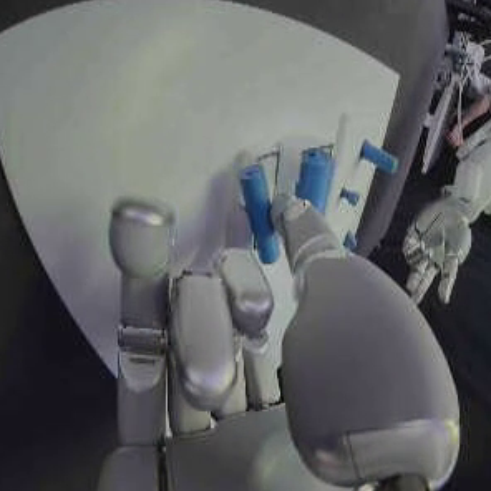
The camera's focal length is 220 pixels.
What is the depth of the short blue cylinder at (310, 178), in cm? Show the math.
Real span ≈ 2.2 cm
Edges: (299, 176), (329, 182)
Apparent span = √((329 − 299)² + (182 − 176)²) = 31 px
Distance = focal length × real span / apparent span = 220 × 2.2 / 31 = 15.6 cm
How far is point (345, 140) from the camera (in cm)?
20.9
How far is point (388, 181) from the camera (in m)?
0.456
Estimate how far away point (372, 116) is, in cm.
23.7
